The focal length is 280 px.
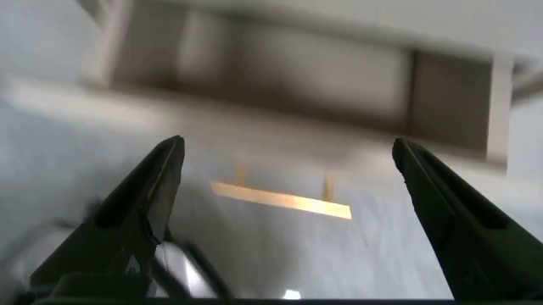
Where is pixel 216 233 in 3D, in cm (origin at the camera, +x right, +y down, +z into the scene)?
(-13.0, 20.2, 68.0)

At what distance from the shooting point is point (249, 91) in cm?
37.8

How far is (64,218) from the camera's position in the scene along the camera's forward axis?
0.68m

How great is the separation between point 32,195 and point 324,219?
728mm

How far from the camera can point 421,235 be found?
2.221 ft

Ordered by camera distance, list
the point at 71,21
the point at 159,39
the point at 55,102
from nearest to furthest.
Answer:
1. the point at 55,102
2. the point at 159,39
3. the point at 71,21

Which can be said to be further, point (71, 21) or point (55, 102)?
point (71, 21)

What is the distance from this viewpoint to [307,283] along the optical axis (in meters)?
0.66

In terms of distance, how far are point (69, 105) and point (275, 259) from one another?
0.56 metres

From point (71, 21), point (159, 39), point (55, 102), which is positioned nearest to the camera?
point (55, 102)

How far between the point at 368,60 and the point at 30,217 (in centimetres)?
83.5

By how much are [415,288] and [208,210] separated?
532 mm

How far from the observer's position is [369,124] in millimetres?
375

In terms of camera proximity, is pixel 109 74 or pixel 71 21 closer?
pixel 109 74

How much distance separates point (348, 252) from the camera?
0.67 m

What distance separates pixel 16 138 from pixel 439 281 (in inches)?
43.57

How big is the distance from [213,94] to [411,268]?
2.036 feet

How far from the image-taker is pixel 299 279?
0.66 m

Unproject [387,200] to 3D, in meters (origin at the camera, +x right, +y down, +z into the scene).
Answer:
(0.292, 0.123, 0.688)

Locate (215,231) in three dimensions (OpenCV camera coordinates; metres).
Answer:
(-0.132, 0.198, 0.680)

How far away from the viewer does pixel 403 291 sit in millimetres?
655

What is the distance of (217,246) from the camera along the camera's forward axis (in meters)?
0.68

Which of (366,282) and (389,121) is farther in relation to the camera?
(366,282)
